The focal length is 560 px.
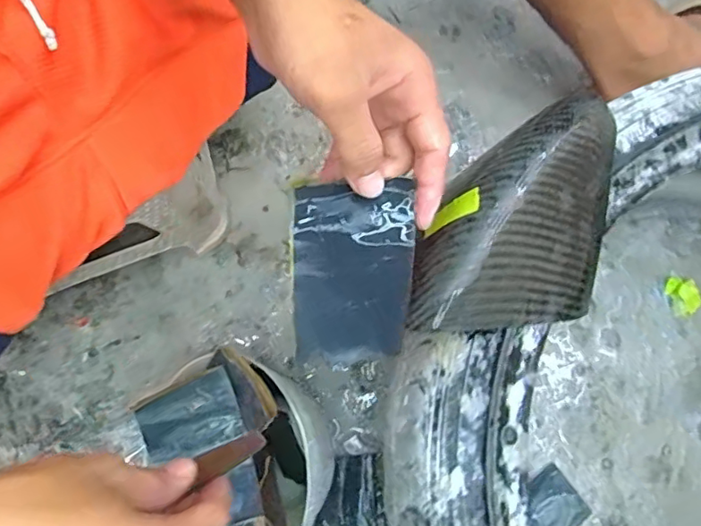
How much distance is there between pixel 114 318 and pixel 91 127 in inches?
10.14

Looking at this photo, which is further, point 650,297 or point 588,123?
point 650,297

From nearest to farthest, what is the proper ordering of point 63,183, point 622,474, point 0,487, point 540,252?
point 0,487 → point 540,252 → point 63,183 → point 622,474

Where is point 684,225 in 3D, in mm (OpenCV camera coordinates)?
(361, -40, 600)

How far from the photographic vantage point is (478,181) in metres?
0.345

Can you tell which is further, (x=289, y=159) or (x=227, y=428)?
(x=289, y=159)

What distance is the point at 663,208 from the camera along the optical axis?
0.595m

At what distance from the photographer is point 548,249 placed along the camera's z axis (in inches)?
13.43

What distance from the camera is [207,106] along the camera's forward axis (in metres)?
0.472

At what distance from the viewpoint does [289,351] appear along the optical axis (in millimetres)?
580

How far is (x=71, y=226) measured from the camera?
0.419m

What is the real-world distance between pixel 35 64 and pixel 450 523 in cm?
36.9

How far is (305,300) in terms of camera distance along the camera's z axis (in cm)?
32.9

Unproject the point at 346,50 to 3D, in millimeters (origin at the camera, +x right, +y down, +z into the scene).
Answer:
(-2, -102, 267)

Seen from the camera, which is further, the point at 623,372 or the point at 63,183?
the point at 623,372

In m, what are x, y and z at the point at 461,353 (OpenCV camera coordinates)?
(0.070, 0.057, 0.350)

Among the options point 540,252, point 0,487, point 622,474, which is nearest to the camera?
point 0,487

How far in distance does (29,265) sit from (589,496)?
1.784 ft

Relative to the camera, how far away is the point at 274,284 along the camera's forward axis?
0.606 metres

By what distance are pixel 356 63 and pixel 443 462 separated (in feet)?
0.774

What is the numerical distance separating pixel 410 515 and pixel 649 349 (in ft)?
1.163

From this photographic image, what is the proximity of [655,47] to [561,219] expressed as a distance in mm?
279

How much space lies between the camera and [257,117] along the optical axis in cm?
62.7
